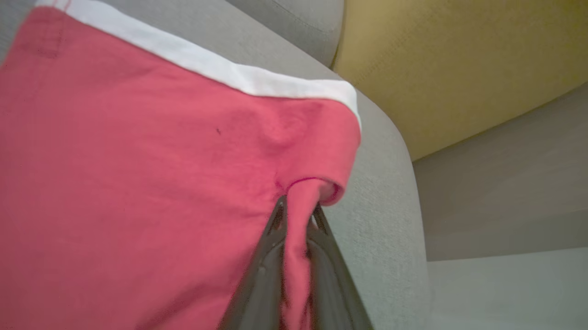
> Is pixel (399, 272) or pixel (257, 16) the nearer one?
Pixel (399, 272).
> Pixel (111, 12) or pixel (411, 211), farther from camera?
Pixel (411, 211).
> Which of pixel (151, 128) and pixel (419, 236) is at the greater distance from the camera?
Pixel (419, 236).
